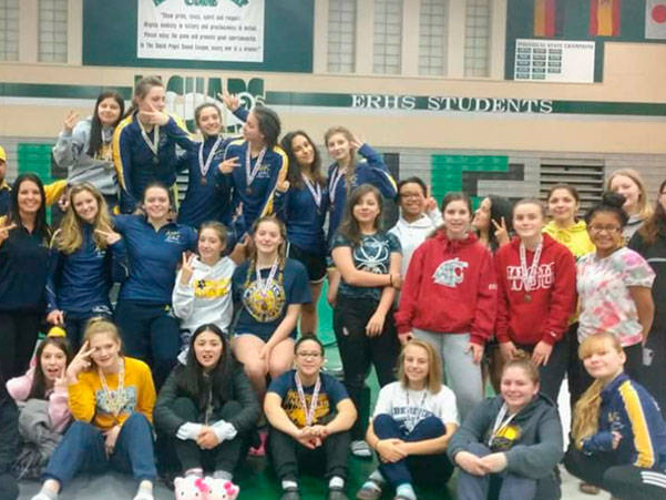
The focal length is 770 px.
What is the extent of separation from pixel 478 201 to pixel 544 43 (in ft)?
10.2

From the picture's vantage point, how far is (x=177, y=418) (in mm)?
3852

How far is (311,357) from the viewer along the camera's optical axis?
4.02m

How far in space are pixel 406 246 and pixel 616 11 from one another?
26.0ft

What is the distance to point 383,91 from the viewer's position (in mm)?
12557

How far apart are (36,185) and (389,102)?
8.97 meters

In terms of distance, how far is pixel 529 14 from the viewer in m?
10.7

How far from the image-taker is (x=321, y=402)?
4.11 metres

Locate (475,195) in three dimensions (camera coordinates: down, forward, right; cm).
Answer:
(-95, 1377, 251)

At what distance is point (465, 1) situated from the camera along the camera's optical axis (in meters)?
10.4

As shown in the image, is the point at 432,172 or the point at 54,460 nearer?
the point at 54,460

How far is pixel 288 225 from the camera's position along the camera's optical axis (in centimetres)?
511

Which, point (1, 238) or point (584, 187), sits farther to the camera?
point (584, 187)

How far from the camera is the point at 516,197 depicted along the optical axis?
1372cm

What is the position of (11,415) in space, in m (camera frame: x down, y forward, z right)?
(0.81, 3.67, -1.58)

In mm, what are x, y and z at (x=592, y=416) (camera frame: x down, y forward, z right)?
(766, 3585, 1190)

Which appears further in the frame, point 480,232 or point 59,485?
point 480,232

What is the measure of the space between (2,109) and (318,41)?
509cm

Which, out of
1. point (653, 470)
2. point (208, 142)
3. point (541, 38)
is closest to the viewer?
point (653, 470)

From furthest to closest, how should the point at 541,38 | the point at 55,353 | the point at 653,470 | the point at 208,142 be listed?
the point at 541,38, the point at 208,142, the point at 55,353, the point at 653,470

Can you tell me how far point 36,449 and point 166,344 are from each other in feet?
3.00

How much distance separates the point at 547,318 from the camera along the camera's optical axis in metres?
4.10

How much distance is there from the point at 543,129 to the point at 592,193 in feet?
4.61
